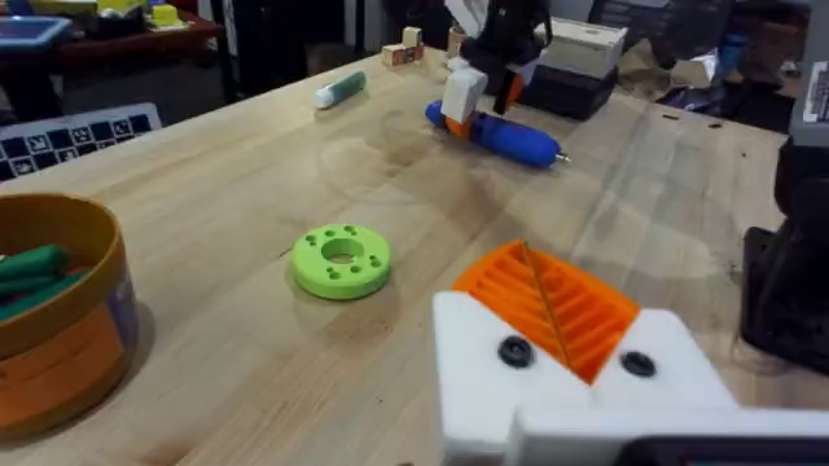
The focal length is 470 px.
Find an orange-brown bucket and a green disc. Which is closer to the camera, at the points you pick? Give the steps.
Orange-brown bucket: pixel (68, 342), depth ≈ 26.2 cm
Green disc: pixel (341, 251), depth ≈ 43.9 cm
Compare the depths: 26.2 < 43.9
Closer: orange-brown bucket
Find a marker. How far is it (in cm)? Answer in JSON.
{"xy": [341, 89], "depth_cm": 75.1}
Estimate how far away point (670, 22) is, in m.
1.360
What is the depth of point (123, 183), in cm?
52.0
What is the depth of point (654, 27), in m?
1.385
